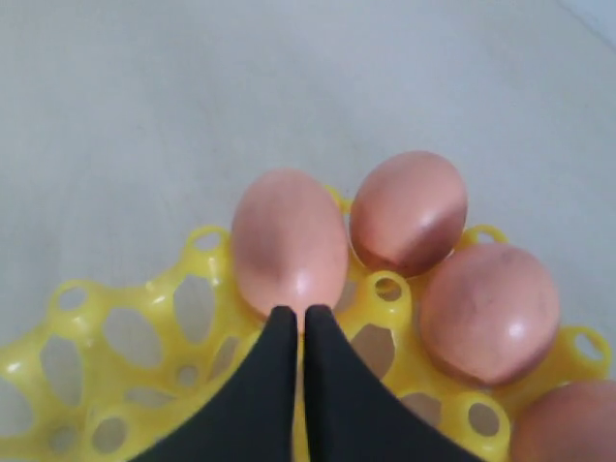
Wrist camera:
(1) What's the range from the camera to the point at (532, 157)? I need it in centimetres. Just the number.
Solution: 28.2
(2) If I'm looking through this camera, how far away is the point at (295, 187)? I need it in centimetres. Just the number.
Solution: 17.5
(3) Out of the point at (129, 295) and the brown eggs near (290, 236), which is closer in?
Solution: brown eggs near (290, 236)
